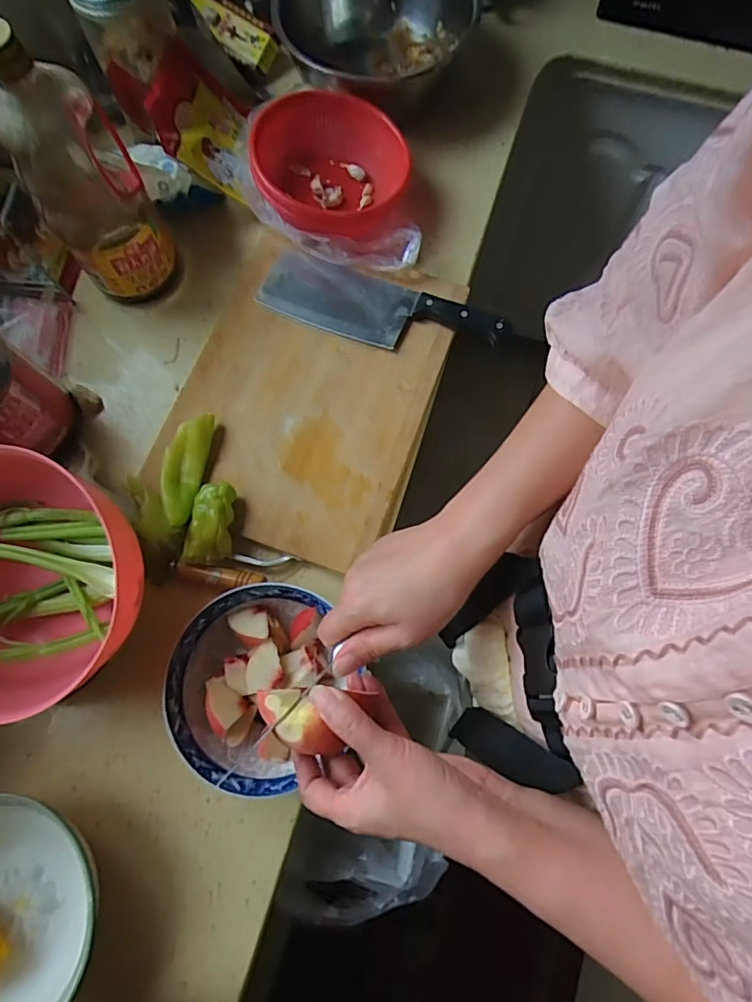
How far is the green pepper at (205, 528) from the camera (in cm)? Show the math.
Edge pixels: (220, 482), (204, 563)
Actual size ≈ 8.2 cm
Size in the image = √((220 − 204)² + (563 − 482)²) = 83 px
Focal length ≈ 540 px
Distance from the camera = focal length × actual size ÷ size in the image = 540 × 8.2 ÷ 83 = 53.3 cm
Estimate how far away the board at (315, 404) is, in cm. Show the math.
Edge pixels: (433, 323), (310, 563)
Actual size ≈ 28.6 cm
Size in the image = √((433 − 310)² + (563 − 323)²) = 270 px
Distance from the camera = focal length × actual size ÷ size in the image = 540 × 28.6 ÷ 270 = 57.2 cm
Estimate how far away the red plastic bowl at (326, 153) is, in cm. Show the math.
Edge pixels: (249, 164), (411, 164)
Actual size ≈ 17.9 cm
Size in the image = 411 − 249 = 162 px
Distance from the camera = focal length × actual size ÷ size in the image = 540 × 17.9 ÷ 162 = 59.7 cm
